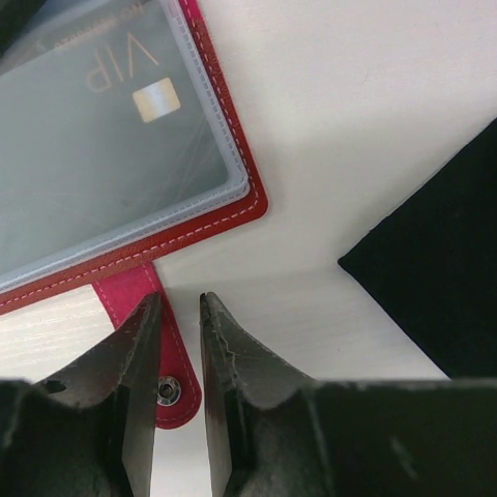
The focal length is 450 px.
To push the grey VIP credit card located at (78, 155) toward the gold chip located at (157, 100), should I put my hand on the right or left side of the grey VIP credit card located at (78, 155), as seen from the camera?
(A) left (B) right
(A)

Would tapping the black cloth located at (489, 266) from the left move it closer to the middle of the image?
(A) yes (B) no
(B)

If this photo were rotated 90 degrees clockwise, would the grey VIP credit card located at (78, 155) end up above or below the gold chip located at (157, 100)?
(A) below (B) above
(B)

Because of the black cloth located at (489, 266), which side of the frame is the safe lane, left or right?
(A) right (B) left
(B)

